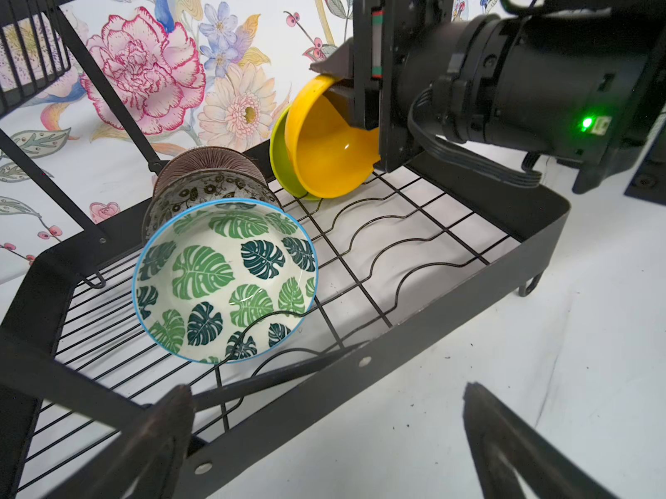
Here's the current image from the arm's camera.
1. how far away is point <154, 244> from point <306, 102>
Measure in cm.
Approximately 14.6 cm
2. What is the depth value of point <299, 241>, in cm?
Approximately 21.0 cm
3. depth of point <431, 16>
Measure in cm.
Approximately 16.6 cm
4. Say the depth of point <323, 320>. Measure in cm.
Approximately 22.4 cm
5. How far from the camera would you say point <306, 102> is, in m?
Approximately 0.219 m
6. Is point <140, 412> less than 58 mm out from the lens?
Nope
